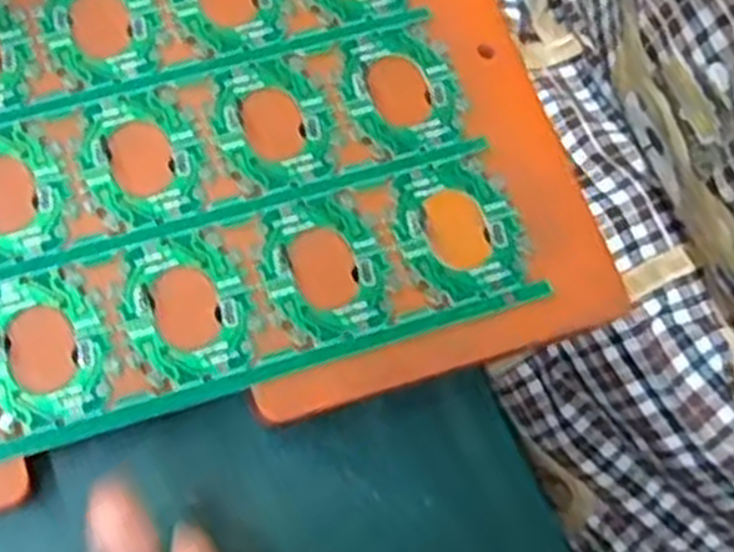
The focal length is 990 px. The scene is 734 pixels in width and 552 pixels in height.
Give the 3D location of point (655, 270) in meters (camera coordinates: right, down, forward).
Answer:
(0.085, -0.003, 0.313)

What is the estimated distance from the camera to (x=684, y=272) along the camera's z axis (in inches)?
12.29

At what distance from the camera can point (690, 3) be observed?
0.773 ft

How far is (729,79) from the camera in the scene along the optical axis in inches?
9.20

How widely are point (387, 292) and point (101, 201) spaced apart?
0.07 metres

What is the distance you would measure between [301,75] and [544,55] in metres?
0.12

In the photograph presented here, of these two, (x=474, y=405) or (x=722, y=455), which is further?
(x=722, y=455)

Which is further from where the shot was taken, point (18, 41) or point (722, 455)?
point (722, 455)

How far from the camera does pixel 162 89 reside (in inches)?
9.55

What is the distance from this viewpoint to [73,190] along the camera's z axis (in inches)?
9.09

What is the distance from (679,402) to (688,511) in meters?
0.06

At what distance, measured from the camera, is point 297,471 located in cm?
24.0

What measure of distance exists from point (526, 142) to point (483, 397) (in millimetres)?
65

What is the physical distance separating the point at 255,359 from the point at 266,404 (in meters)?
0.01

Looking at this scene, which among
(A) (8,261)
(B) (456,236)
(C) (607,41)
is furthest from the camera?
(C) (607,41)

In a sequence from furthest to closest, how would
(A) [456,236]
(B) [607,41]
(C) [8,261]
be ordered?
(B) [607,41] > (A) [456,236] > (C) [8,261]

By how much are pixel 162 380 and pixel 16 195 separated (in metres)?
0.06

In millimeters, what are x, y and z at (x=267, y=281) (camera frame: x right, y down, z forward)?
(-24, 1, 234)

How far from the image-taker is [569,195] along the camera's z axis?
254 millimetres

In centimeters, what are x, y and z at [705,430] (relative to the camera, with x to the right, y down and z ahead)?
(9.6, 4.3, 30.6)

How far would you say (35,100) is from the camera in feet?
0.77

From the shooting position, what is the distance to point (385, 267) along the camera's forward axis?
0.24 meters

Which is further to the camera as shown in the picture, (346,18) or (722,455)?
(722,455)
